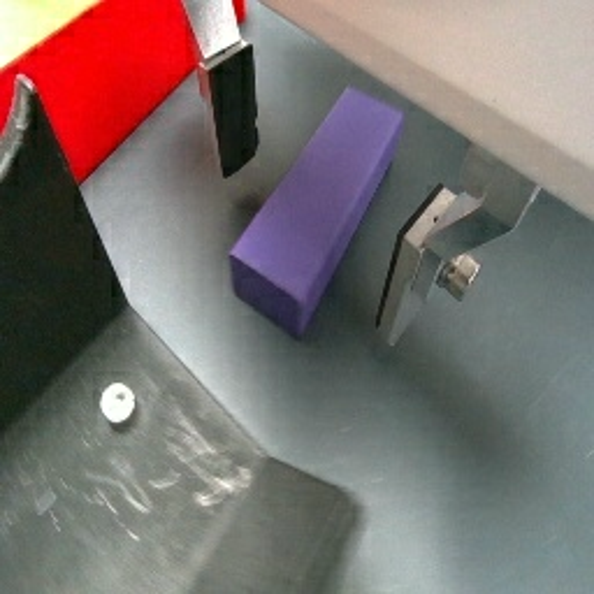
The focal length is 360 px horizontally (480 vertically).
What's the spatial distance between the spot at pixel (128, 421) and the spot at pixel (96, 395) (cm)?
1.4 centimeters

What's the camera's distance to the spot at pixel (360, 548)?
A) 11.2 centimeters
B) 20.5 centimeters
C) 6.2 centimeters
A) 11.2 centimeters

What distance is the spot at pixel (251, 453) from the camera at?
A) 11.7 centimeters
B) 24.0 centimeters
A) 11.7 centimeters

